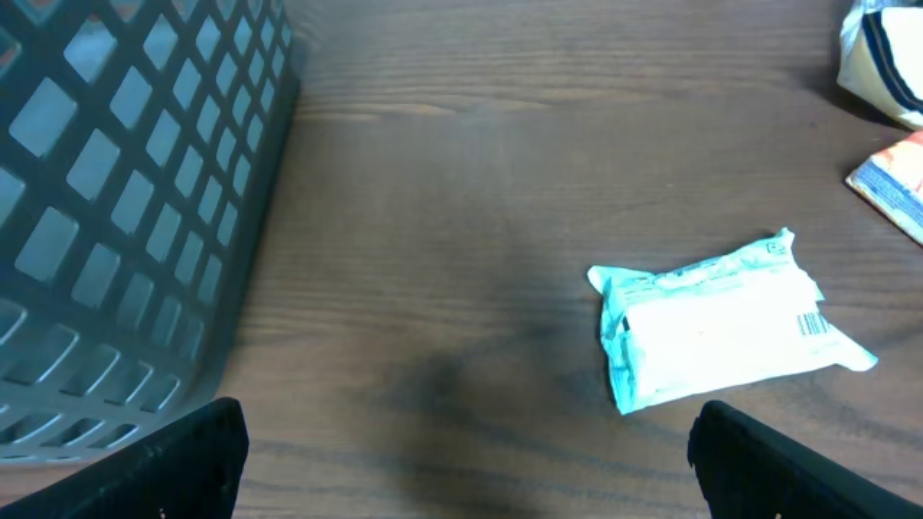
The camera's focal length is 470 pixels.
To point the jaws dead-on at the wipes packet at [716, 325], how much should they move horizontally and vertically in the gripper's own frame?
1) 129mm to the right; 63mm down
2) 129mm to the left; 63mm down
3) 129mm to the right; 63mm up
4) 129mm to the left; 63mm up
1
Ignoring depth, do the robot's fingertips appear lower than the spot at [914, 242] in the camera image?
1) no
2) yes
2
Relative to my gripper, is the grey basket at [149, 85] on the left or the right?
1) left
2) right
1
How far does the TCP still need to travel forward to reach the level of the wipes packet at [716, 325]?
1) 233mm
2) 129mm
2
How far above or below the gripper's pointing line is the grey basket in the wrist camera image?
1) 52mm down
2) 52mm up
2
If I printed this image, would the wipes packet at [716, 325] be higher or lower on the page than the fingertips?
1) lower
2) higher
2
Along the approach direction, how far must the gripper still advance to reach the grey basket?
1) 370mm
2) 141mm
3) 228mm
2
